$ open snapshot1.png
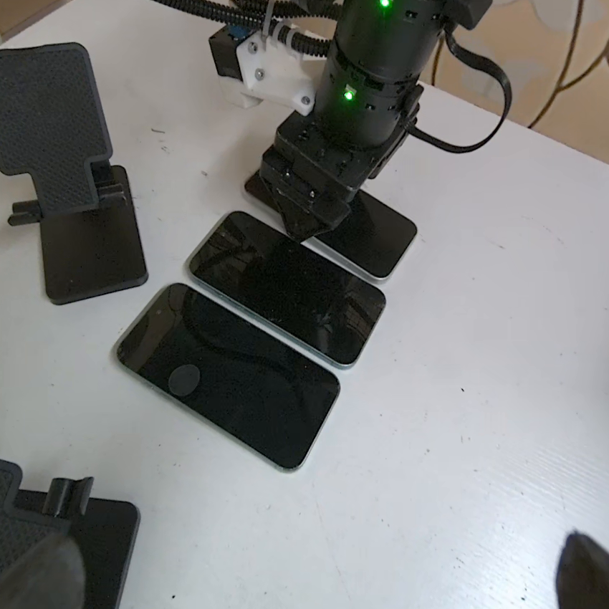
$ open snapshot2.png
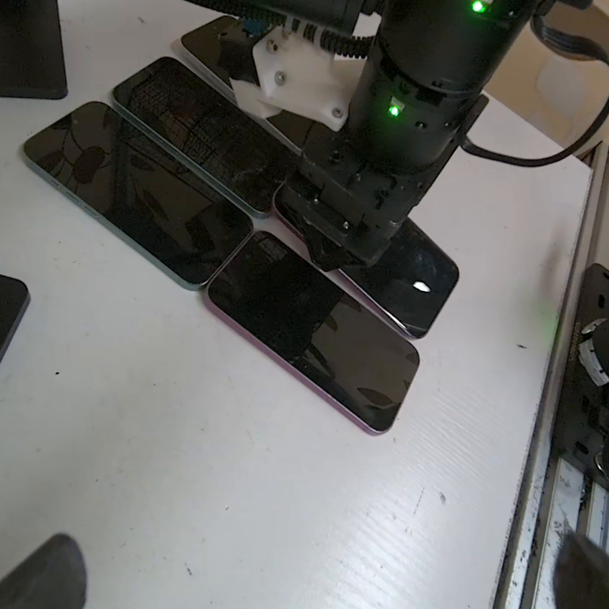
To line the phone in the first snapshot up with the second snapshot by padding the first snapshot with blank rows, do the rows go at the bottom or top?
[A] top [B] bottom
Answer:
B
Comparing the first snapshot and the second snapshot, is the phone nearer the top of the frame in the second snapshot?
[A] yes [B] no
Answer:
A
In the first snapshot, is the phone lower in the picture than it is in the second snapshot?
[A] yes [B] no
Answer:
A
